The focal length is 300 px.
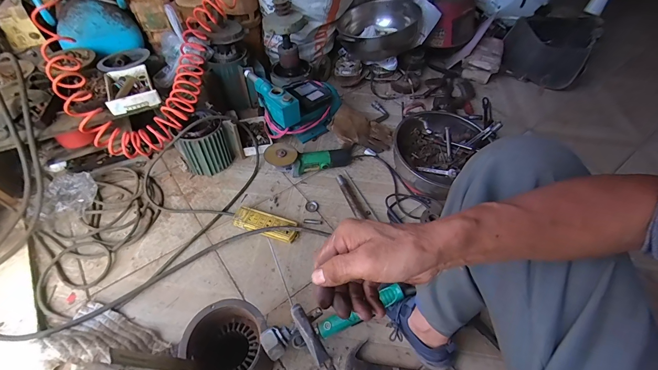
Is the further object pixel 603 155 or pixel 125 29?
pixel 603 155

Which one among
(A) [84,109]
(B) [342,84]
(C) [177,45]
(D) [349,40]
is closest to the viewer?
(A) [84,109]

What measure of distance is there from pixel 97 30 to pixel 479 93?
1.56 m

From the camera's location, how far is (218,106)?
1153 millimetres

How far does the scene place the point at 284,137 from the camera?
109.9 centimetres

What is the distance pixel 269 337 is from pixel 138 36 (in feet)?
4.08

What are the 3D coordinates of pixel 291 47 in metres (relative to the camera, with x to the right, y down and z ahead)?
(-0.144, -0.528, 1.164)

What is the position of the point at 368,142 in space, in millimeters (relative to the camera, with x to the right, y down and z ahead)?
(142, -154, 1105)

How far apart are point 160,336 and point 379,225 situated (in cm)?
68.0

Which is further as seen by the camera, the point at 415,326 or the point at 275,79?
the point at 275,79

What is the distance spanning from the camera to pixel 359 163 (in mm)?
1076

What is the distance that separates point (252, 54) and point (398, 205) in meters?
0.80

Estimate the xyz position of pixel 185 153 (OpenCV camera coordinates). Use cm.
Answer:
(-43.9, -9.6, 92.9)

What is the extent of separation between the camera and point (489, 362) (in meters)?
0.69

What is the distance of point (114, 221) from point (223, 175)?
332 mm

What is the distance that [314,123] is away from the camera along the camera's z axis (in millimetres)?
1072

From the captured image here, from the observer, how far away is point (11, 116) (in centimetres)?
78.1

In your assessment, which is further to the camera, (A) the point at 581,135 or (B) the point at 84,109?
(A) the point at 581,135

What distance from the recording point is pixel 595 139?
124.3 cm

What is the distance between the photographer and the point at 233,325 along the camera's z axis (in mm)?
598

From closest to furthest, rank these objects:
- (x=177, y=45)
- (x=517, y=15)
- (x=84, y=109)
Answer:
1. (x=84, y=109)
2. (x=177, y=45)
3. (x=517, y=15)

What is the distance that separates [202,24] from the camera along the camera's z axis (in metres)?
1.02

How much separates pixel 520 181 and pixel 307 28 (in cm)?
109.3
